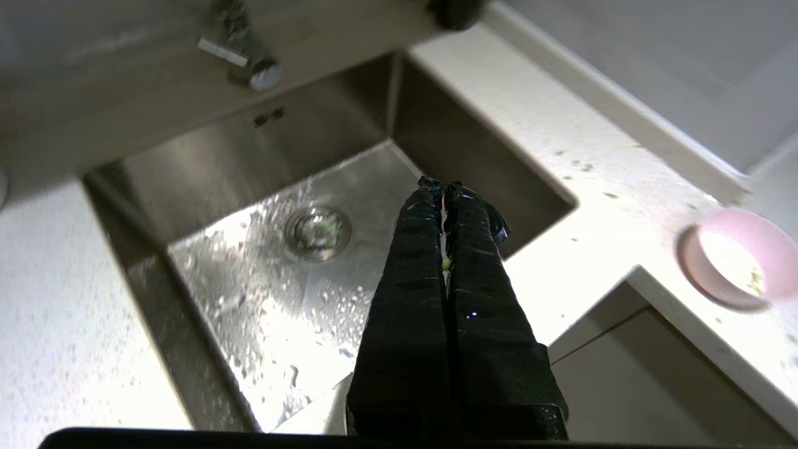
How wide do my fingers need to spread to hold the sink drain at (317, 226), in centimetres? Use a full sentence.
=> The sink drain at (317, 226) is approximately 11.4cm in width.
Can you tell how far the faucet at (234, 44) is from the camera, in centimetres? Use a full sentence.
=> The faucet at (234, 44) has a depth from the camera of 51.9cm.
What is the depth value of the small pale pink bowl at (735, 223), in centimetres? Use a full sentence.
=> From the lens, the small pale pink bowl at (735, 223) is about 50.7cm away.
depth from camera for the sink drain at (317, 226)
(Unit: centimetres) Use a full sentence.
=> The distance between the lens and the sink drain at (317, 226) is 73.1cm.
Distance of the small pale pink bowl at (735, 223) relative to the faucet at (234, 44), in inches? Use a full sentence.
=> In the real scene, the faucet at (234, 44) and the small pale pink bowl at (735, 223) are separated by 26.5in, point to point.
